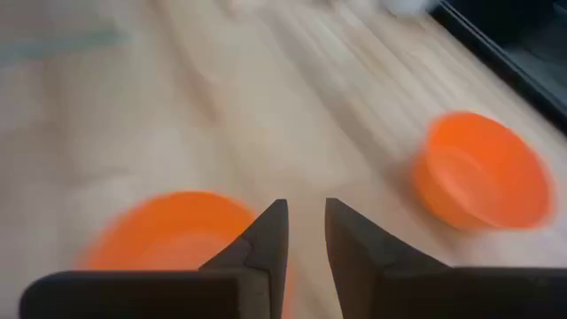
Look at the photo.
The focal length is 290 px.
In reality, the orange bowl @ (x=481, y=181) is twelve centimetres wide.
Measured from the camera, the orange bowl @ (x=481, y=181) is twenty-nine centimetres away.
